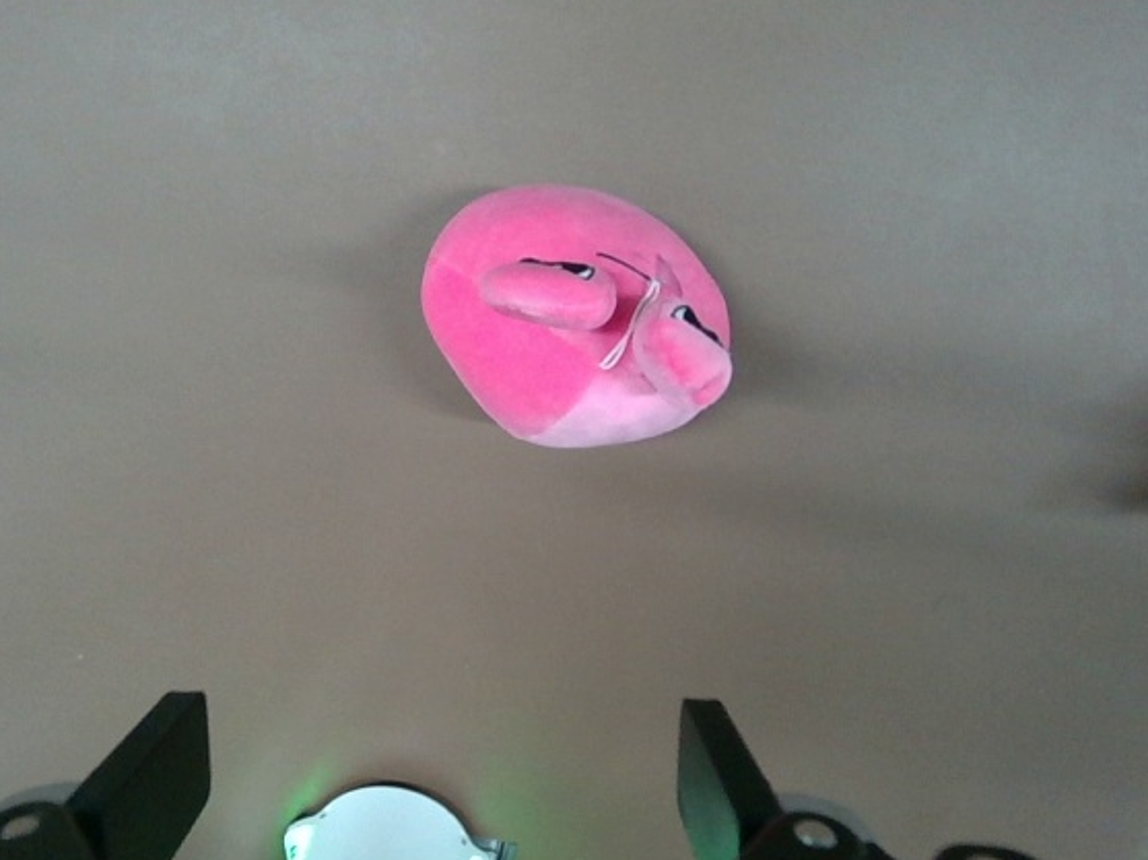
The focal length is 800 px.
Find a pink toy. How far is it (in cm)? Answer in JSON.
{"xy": [578, 318], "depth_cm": 35.5}
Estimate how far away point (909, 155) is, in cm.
48.4
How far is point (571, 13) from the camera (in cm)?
47.6
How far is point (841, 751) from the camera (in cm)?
62.0
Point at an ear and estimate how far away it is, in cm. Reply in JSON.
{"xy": [532, 291], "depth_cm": 35.7}
